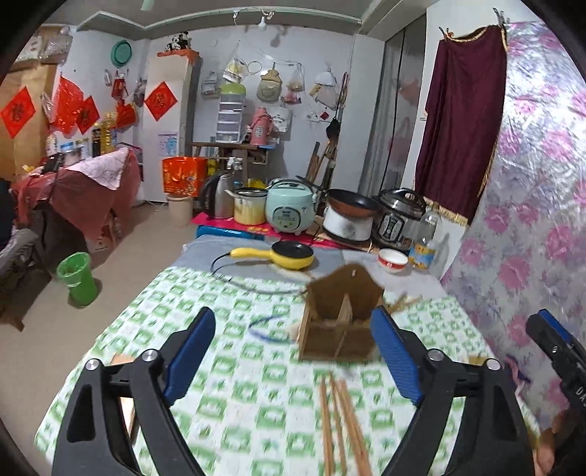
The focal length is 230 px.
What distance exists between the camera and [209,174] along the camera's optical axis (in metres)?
2.042

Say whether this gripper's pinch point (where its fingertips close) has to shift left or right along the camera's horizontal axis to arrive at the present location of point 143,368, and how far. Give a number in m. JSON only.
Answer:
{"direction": "left", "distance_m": 0.055}

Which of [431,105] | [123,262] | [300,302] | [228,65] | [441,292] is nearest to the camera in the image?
[300,302]

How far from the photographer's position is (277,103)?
198.8 centimetres

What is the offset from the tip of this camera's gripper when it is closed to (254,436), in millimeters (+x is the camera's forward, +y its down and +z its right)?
(112, 240, -57)

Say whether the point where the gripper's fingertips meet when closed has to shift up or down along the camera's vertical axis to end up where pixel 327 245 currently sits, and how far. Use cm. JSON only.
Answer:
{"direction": "up", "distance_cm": 5.0}

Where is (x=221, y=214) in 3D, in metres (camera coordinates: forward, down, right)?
(1.039, -0.171, -0.352)

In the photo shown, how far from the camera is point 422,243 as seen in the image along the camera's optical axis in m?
0.790

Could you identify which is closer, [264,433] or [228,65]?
[264,433]

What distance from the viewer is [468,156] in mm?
635

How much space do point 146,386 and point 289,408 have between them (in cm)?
32.7

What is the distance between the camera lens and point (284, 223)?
0.925 m

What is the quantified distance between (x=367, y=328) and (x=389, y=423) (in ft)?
0.601

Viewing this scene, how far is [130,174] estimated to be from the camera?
4.555ft

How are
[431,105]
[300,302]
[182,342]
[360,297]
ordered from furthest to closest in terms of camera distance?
[431,105], [300,302], [360,297], [182,342]

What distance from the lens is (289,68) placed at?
1.782m

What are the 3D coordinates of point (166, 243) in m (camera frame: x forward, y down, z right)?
(1.600, -0.050, -1.021)

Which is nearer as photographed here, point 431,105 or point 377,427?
point 377,427

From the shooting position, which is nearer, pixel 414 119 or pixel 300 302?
pixel 300 302

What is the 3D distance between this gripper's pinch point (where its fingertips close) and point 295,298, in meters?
0.461

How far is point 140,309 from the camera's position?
43.3 centimetres

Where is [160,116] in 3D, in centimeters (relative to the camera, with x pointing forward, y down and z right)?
(172.1, -137.0, -137.9)

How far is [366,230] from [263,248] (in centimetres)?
44.8

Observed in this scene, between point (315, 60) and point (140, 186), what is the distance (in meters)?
2.392

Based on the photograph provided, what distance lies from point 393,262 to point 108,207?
180.6 centimetres

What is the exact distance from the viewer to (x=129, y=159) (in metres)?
1.325

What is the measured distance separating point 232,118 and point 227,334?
6.507ft
